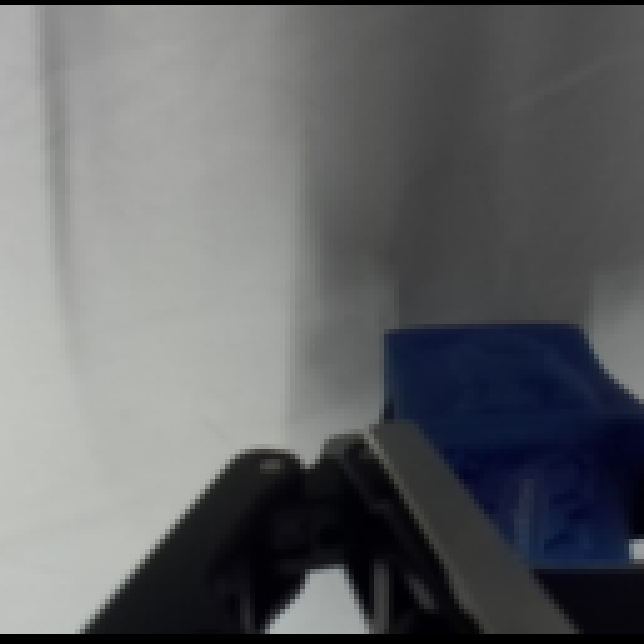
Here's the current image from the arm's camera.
How far off is the spot at pixel [636, 526] from the blue cube near [516, 431]? Measure in millimeters. Spell it out.
Answer: Thirty-three millimetres.
How far off is the spot at pixel [511, 516] from the spot at pixel [376, 187]? Measure in millimeters. Spell it out.
Answer: One hundred five millimetres.
How far off is the spot at pixel [541, 297] from the spot at pixel [57, 177]? Measure in millimeters. Spell it out.
Answer: One hundred fifty-five millimetres.
